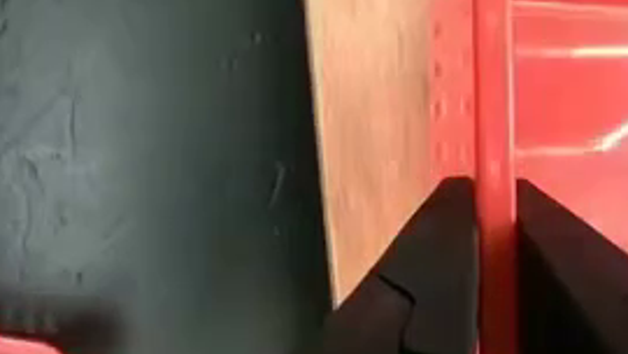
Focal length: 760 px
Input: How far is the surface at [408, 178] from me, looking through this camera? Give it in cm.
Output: 17.2
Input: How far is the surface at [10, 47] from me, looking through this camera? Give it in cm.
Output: 30.2
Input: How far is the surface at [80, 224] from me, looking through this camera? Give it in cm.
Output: 30.4
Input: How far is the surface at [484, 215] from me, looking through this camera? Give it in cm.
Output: 9.1
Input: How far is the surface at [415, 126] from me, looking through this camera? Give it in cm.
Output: 17.2
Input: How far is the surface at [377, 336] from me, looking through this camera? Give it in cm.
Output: 6.5
